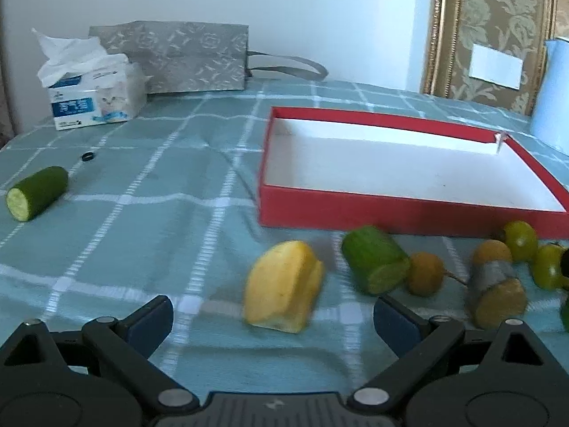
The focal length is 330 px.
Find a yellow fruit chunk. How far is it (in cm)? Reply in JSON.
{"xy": [283, 285], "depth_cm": 16.3}
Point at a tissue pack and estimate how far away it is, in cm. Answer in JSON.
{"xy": [110, 94], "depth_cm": 39.7}
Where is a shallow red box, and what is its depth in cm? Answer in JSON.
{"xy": [333, 168], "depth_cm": 31.4}
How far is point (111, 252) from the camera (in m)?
0.211
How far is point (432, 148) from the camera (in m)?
0.368
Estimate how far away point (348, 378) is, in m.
0.143
